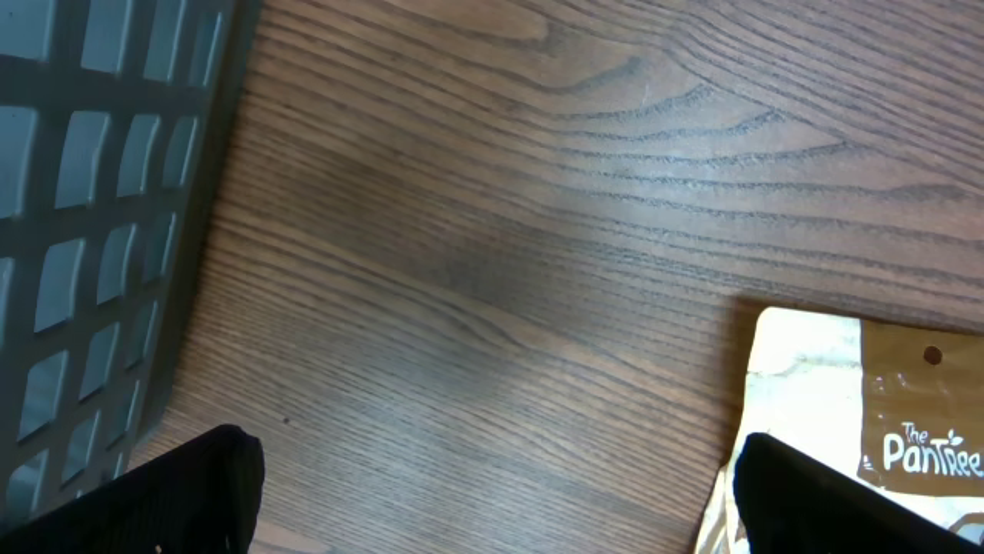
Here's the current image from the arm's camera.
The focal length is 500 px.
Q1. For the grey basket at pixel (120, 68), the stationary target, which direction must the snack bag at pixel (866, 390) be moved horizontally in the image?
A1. Left

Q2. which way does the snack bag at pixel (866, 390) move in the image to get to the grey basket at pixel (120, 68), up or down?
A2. Up

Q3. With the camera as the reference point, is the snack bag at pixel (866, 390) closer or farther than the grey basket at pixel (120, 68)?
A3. Farther

